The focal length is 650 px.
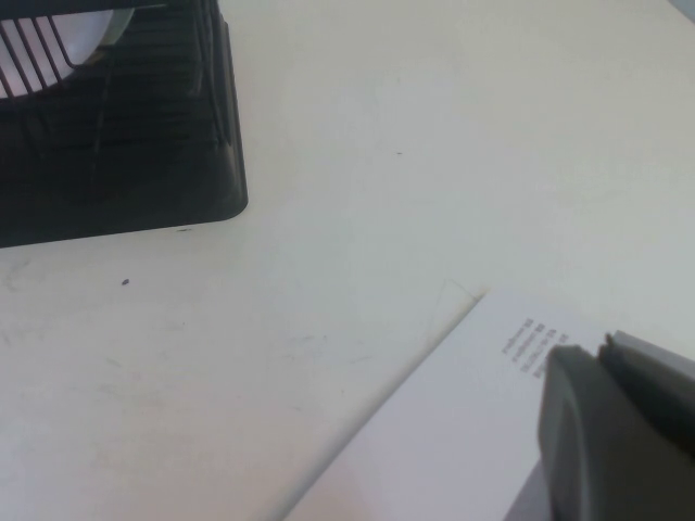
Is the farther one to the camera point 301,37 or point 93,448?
point 301,37

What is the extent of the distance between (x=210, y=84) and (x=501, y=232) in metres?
0.178

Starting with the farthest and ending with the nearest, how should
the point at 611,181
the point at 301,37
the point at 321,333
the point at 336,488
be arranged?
the point at 301,37 → the point at 611,181 → the point at 321,333 → the point at 336,488

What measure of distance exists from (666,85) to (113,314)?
376mm

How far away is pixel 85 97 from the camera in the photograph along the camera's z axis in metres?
0.372

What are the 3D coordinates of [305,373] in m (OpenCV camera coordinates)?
(-0.014, 0.045, 0.275)

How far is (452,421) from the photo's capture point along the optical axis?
250 millimetres

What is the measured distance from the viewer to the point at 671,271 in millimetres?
318

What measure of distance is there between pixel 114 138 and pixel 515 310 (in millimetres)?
221

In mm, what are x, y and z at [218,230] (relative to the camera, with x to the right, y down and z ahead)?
(-64, -20, 348)

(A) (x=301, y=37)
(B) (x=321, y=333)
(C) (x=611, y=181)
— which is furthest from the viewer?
(A) (x=301, y=37)

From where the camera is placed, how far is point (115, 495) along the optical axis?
234mm

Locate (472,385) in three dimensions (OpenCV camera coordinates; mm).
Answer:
(54, 48, 265)

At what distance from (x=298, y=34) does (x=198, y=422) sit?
1.124 ft

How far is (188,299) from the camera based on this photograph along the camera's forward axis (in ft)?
1.021

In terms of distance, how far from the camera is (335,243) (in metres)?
0.340

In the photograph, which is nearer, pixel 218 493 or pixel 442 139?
pixel 218 493

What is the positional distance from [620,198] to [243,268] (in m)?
0.207

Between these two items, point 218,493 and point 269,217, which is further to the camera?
point 269,217

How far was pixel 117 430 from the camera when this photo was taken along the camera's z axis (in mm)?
256

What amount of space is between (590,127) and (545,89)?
0.162 feet

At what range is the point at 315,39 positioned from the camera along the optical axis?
1.629 ft

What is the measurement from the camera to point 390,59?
47.4 cm
